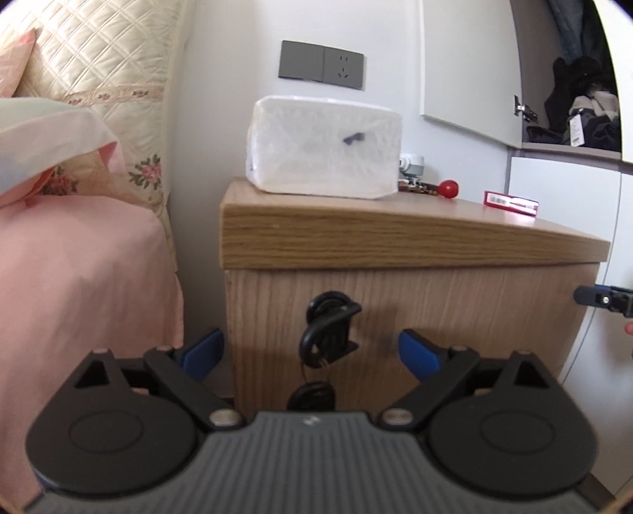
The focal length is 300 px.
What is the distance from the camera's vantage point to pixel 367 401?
16.2 cm

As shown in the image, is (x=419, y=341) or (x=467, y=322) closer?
(x=419, y=341)

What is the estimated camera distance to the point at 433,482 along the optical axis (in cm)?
3.8

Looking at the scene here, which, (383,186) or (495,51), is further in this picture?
(495,51)

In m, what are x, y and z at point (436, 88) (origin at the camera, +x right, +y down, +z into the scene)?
(0.272, -0.392, 0.530)

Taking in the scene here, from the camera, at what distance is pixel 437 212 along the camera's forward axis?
13.7 cm

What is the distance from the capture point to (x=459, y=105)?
0.553 metres

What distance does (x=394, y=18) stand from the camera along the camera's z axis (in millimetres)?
470

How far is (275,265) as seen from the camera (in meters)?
0.112

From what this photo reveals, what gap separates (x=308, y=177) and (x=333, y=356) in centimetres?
9.3

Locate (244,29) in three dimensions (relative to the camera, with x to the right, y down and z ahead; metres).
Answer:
(-0.136, -0.454, 0.419)

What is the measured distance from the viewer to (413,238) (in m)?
0.125

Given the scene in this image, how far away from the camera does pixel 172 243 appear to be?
43.9 cm

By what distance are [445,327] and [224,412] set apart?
0.140m

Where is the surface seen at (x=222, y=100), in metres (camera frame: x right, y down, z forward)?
(-0.171, -0.301, 0.461)

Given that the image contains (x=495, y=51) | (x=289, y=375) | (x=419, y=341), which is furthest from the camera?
(x=495, y=51)

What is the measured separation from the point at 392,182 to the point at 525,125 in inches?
30.13

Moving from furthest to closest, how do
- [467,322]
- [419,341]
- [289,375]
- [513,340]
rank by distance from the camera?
[513,340] > [467,322] > [289,375] > [419,341]

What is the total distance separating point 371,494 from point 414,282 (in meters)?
0.116

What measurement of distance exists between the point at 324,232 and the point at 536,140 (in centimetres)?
81.4

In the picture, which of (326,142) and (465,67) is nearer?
(326,142)

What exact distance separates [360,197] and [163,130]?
37.2 cm

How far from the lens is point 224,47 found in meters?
0.424
